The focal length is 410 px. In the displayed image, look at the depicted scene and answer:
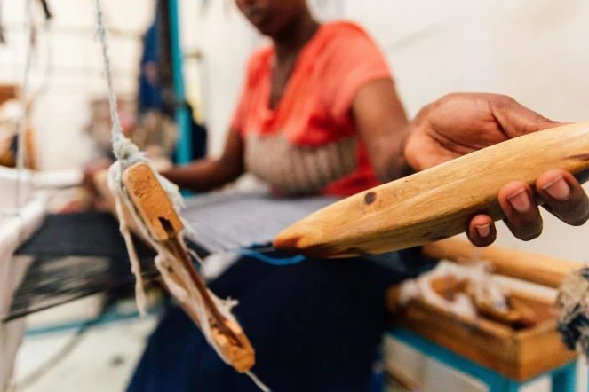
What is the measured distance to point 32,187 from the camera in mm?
815

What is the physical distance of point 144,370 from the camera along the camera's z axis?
62 centimetres

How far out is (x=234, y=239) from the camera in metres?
0.48

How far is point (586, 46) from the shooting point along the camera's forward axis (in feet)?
1.62

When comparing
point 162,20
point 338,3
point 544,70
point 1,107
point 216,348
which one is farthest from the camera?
point 1,107

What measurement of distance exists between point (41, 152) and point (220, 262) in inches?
55.9

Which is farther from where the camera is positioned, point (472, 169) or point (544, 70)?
point (544, 70)

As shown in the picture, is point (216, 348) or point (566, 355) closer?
point (216, 348)

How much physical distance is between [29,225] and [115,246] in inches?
5.9

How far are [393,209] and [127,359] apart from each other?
1.26m

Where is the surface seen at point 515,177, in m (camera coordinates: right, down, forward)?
(0.14, -0.01, 0.25)

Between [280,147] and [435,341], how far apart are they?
424 mm

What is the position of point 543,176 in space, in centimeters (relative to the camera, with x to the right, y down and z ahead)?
(15, -1, 25)

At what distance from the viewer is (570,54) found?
509 millimetres

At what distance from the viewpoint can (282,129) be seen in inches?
29.3

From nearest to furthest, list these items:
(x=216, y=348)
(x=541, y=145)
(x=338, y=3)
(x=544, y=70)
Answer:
1. (x=541, y=145)
2. (x=216, y=348)
3. (x=544, y=70)
4. (x=338, y=3)

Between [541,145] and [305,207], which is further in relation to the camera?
[305,207]

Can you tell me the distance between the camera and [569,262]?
42cm

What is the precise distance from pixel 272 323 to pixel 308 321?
0.18 ft

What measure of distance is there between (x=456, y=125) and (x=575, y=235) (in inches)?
10.0

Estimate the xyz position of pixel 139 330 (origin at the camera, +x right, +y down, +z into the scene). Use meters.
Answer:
(-0.57, 0.49, 1.51)

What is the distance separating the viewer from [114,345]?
1.38 metres

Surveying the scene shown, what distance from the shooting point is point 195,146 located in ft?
5.59
